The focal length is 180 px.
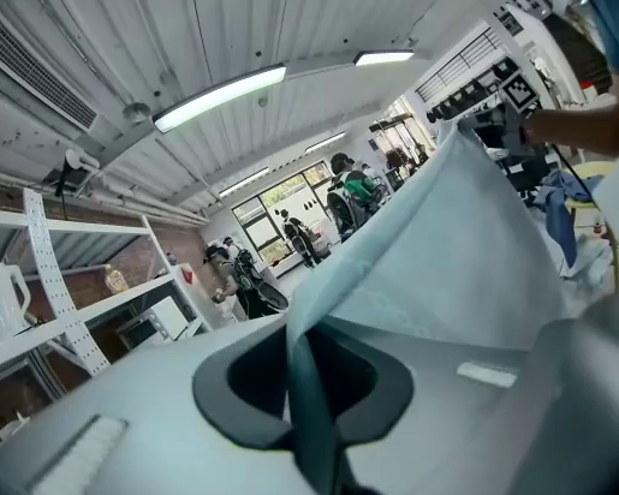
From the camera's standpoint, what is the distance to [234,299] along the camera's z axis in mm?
2818

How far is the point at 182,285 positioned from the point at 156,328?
47.6cm

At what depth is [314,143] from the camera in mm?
4015

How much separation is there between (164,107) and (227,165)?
2.01 meters

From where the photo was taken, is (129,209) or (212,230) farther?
(212,230)

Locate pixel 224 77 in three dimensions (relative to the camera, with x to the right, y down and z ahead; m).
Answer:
(-0.816, -1.635, 1.202)

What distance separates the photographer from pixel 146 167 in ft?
5.53

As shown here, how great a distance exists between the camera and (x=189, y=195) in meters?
2.94

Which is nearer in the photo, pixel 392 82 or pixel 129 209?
pixel 129 209

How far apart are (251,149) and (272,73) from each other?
2135 millimetres

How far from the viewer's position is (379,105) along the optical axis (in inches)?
148.51

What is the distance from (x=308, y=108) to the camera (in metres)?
2.67

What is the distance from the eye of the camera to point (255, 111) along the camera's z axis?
2.02m

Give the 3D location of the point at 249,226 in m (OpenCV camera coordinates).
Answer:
(-1.595, -0.545, 4.636)

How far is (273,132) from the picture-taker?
2.87 meters

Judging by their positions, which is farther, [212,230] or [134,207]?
[212,230]

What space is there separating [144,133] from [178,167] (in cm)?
122.6

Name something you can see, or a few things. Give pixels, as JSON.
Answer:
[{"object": "tablecloth", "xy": [458, 236]}]
